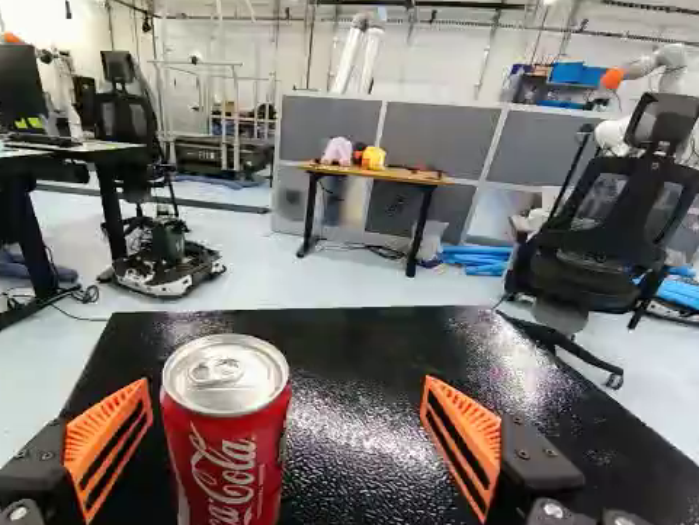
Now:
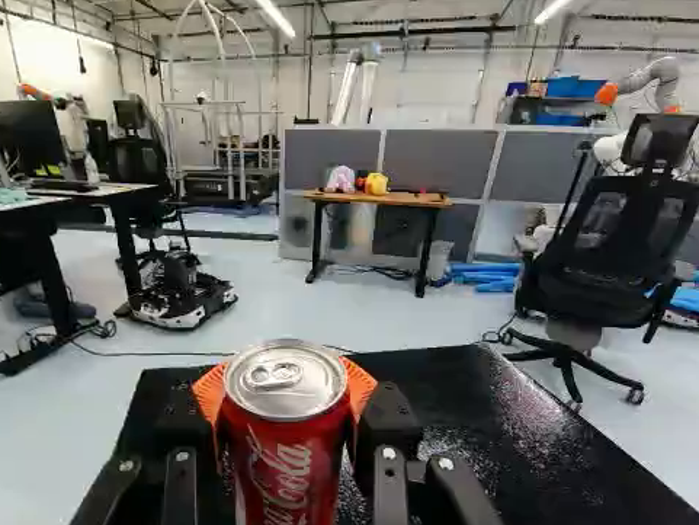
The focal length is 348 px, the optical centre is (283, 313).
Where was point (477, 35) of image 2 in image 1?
[485, 11]
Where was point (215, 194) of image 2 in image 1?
[207, 162]
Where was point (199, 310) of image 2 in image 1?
[186, 278]
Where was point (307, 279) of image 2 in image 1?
[298, 254]
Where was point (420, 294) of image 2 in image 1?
[411, 274]
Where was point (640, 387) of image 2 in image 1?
[620, 372]
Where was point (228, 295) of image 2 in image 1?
[217, 266]
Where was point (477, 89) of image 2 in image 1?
[481, 69]
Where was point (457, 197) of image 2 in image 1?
[454, 176]
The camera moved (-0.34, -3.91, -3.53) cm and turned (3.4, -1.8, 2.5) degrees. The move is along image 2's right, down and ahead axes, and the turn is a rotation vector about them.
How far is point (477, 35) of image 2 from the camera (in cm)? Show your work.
Match in image 1: (485, 11)
Lens distortion: too large to triangulate
Depth by eye ~ 614.4 cm
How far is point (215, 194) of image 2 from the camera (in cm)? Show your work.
Match in image 1: (207, 162)
Lens distortion: small
Corrected for the turn = (207, 162) rotated by (-3.4, 1.8, -2.5) degrees = (214, 190)
Parallax in y = 190 - 194 = -4 px, too small to triangulate
Depth by eye ~ 548.4 cm
